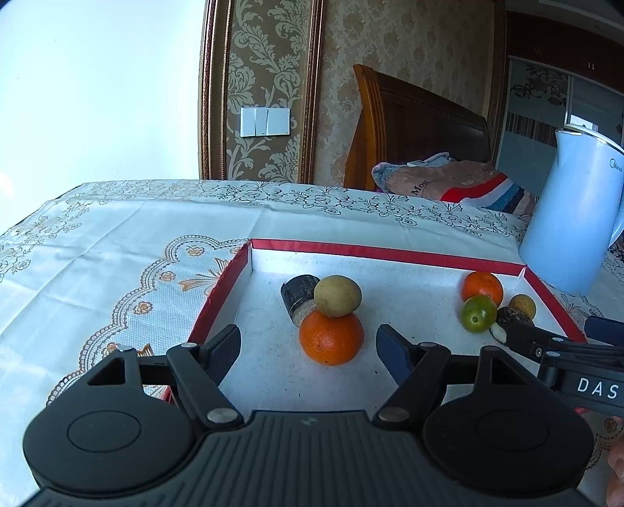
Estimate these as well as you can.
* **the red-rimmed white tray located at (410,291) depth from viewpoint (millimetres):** 274
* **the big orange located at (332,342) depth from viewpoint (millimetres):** 179
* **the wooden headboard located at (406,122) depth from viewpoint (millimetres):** 1188
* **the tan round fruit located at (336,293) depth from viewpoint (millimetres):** 179
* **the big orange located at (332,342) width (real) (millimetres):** 43
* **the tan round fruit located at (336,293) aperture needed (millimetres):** 31
